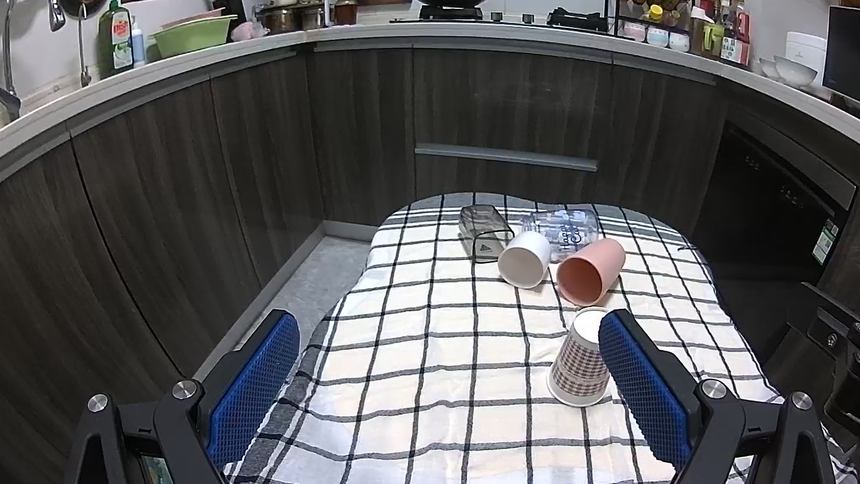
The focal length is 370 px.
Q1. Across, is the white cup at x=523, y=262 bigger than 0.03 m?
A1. Yes.

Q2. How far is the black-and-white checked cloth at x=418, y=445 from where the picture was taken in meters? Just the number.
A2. 0.294

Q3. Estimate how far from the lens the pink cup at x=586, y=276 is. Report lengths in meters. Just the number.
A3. 0.480

